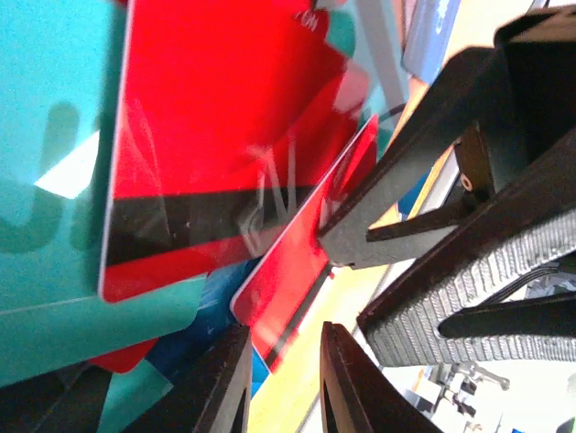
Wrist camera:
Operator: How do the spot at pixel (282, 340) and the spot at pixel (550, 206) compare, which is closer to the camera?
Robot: the spot at pixel (550, 206)
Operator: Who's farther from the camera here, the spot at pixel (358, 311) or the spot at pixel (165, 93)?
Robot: the spot at pixel (358, 311)
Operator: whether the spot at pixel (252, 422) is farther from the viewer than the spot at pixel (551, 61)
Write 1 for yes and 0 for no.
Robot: 1
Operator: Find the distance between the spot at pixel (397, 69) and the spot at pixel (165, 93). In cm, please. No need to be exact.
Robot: 11 cm
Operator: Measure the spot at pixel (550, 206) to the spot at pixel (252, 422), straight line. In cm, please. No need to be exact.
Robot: 12 cm
